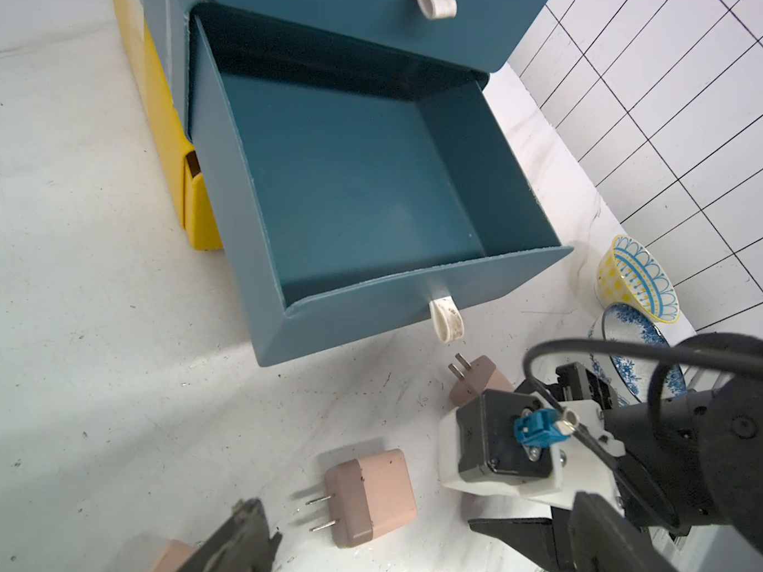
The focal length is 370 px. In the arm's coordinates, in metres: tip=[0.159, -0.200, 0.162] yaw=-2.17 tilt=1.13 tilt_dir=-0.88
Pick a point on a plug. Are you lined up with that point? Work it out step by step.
Plug: at (370, 499)
Going straight down, the gripper lands at: (270, 538)
Gap right in the image ≈ 0.047 m
Gap up in the image ≈ 0.019 m
Image right, in the arm's axes = (cos(yaw), sin(yaw)) = (cos(-2.17), sin(-2.17)) = (-0.564, -0.826)
Image up, in the arm's axes = (-sin(yaw), cos(yaw)) = (0.826, -0.564)
Move = gap right · image right + gap up · image up = 0.047 · (-0.564, -0.826) + 0.019 · (0.826, -0.564) = (-0.011, -0.050) m
Target = tip + move = (0.159, -0.200) + (-0.011, -0.050) = (0.148, -0.250) m
Length of the move = √((-0.011)² + (-0.050)²) = 0.051 m
Lined up (within 0.02 m)? 0.051 ≥ 0.02, so no
